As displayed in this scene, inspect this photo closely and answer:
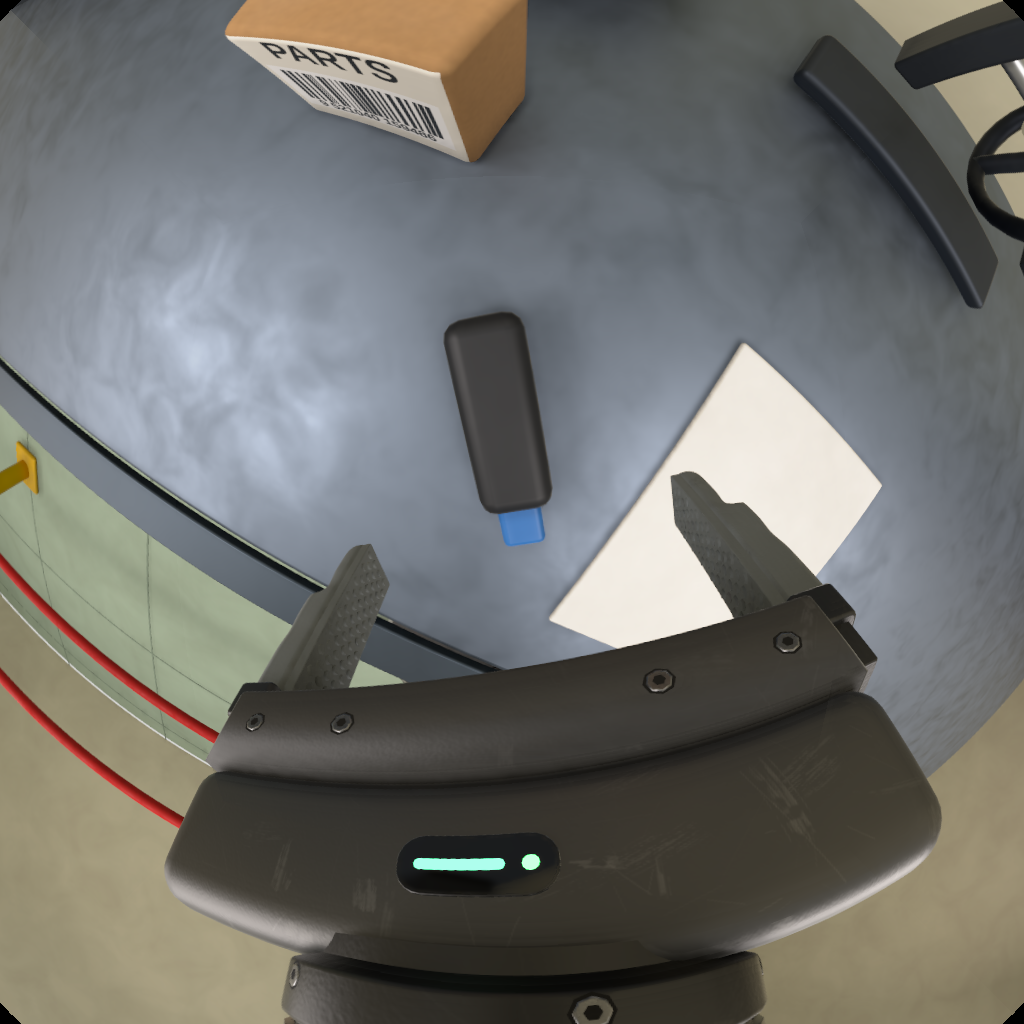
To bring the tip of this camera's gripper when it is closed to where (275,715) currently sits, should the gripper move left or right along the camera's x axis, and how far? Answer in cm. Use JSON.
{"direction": "left", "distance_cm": 4.7}

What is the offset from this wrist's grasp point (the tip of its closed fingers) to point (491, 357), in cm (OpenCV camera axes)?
(-1.5, -9.7, 8.3)

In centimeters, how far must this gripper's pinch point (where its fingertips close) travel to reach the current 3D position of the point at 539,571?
20.5

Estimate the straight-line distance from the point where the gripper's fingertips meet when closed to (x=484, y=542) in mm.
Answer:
191

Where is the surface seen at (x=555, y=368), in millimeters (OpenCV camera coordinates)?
(30, -98, 281)

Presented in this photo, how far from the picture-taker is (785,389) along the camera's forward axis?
273mm

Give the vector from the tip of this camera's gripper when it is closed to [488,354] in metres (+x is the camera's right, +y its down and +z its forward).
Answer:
(-0.017, -0.099, 0.082)

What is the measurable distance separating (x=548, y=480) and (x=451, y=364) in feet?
0.313

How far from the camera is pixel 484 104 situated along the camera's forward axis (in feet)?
0.498

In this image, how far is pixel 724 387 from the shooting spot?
276 mm

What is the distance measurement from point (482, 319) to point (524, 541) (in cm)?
15.0

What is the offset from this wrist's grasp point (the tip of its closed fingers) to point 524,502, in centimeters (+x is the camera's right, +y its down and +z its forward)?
(0.5, -1.4, 12.4)

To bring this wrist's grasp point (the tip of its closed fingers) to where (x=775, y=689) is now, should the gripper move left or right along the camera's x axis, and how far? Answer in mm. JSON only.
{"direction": "right", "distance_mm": 32}

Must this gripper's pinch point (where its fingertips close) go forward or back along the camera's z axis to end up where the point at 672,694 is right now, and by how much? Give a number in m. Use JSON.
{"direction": "back", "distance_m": 0.100}

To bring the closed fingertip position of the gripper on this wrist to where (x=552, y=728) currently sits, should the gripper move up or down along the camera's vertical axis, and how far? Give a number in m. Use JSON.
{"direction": "down", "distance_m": 0.021}

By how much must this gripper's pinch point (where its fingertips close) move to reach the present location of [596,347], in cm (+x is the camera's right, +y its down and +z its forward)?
(5.4, -12.0, 12.1)

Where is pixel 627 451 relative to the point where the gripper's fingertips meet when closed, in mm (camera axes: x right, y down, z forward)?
(82, -53, 153)

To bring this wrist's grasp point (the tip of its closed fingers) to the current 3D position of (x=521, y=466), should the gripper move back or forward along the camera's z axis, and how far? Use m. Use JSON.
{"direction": "forward", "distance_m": 0.112}

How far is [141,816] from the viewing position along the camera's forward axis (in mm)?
1480

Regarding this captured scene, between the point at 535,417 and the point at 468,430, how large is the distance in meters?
0.042
